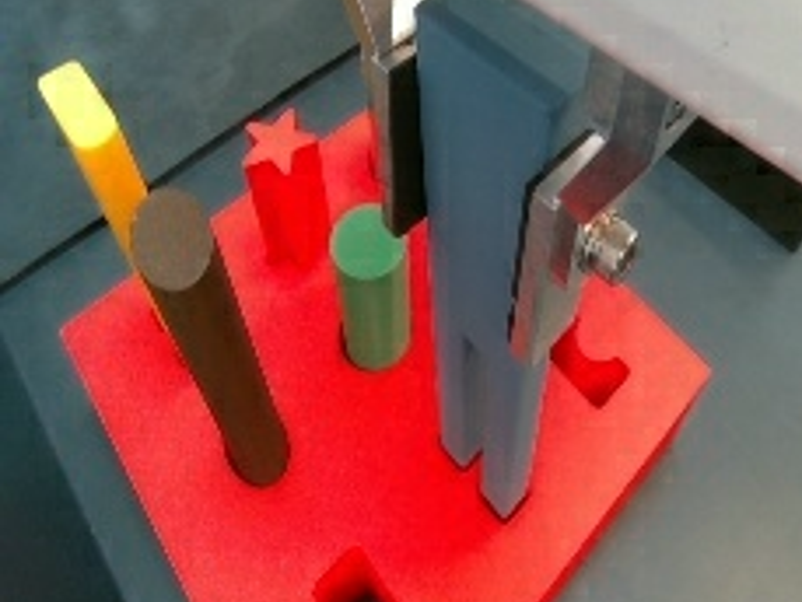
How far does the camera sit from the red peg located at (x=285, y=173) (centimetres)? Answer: Around 24.9 centimetres.
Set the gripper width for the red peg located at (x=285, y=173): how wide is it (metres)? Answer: Around 0.035 metres.
